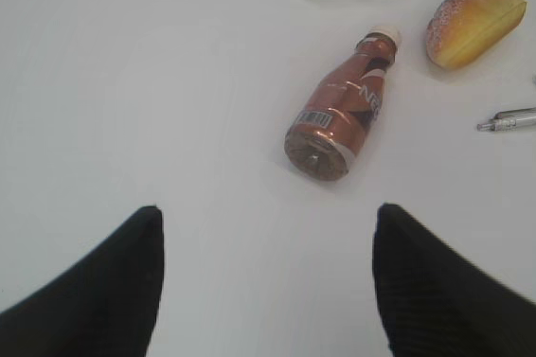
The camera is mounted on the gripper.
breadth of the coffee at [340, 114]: 5.4 centimeters
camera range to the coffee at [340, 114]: 36.2 centimeters
